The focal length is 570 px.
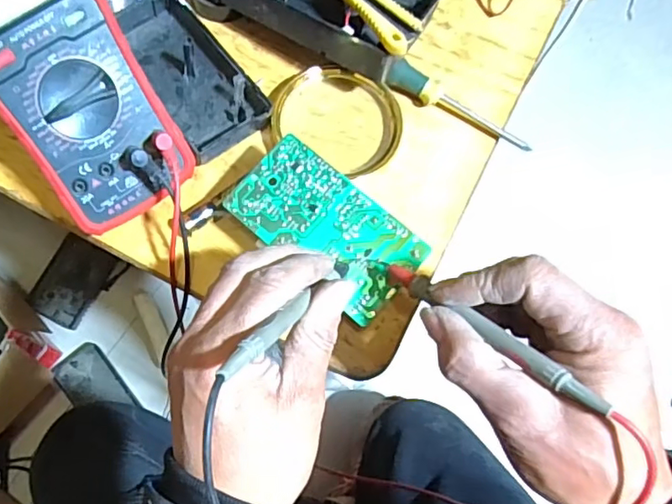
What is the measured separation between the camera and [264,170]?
35.9cm

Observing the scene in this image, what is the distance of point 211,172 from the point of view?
394mm

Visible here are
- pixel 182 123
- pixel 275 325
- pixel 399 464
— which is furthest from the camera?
pixel 399 464

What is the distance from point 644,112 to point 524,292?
972 millimetres

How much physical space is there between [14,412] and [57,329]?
0.495 feet

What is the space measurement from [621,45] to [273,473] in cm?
111.8

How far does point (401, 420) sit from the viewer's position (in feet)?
2.347

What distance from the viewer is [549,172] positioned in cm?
114.7

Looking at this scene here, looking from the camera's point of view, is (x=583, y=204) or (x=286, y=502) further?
(x=583, y=204)

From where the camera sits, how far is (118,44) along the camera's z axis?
0.323 metres

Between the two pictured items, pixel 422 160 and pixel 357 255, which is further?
pixel 422 160

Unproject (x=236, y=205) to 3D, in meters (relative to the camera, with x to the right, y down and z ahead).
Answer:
(-0.063, -0.029, 0.352)

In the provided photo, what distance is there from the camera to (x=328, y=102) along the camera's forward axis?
0.417 m

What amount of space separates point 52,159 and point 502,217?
0.997m

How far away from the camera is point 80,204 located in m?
0.334

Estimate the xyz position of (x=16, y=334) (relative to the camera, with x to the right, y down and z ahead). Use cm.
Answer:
(-40.8, 10.6, 67.8)

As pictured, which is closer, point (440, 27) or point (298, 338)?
point (298, 338)

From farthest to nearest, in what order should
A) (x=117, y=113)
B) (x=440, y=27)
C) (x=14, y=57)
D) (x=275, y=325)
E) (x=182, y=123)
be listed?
(x=440, y=27), (x=182, y=123), (x=117, y=113), (x=14, y=57), (x=275, y=325)

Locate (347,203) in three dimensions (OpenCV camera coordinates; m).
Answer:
(0.005, -0.029, 0.359)

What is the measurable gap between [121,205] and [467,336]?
0.216 meters

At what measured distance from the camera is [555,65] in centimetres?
110.9

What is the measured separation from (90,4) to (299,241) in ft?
0.592

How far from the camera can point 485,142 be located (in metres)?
0.425
